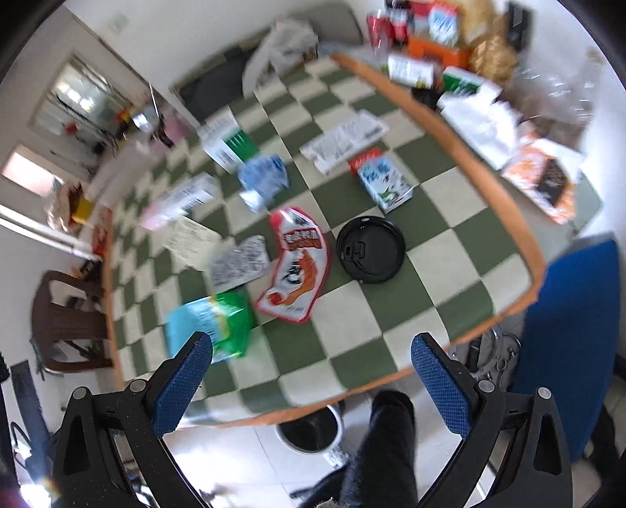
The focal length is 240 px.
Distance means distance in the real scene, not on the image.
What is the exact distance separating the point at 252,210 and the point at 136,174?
2642 millimetres

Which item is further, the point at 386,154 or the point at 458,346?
the point at 458,346

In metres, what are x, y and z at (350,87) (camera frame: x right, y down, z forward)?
(0.087, -0.389, 0.411)

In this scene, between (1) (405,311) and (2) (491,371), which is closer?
(1) (405,311)

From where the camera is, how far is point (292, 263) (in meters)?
0.336

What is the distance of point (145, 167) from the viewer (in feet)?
6.502

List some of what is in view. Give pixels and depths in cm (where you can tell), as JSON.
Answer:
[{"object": "brown chair", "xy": [66, 320]}, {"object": "round waste bin", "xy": [310, 432], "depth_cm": 80.6}, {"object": "small milk carton", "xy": [385, 181], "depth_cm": 30.8}, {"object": "black cup lid", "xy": [371, 250], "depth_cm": 30.4}, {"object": "green-and-cream checked table", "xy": [462, 254], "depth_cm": 27.0}, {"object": "blue seat", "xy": [575, 332]}]

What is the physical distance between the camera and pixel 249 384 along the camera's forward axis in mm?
312

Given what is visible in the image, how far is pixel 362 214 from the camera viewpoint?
0.328 metres

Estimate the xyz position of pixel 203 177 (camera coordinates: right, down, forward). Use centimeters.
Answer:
(-21.2, -17.6, 42.0)

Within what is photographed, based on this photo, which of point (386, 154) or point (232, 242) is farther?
point (232, 242)

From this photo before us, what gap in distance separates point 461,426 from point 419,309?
0.226m

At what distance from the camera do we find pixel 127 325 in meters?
0.435

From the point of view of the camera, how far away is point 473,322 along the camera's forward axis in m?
0.246

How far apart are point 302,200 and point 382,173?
0.128m

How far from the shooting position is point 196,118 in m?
1.014

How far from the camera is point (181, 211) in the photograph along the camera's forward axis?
1.430 ft

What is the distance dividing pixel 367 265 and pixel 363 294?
1.46 inches
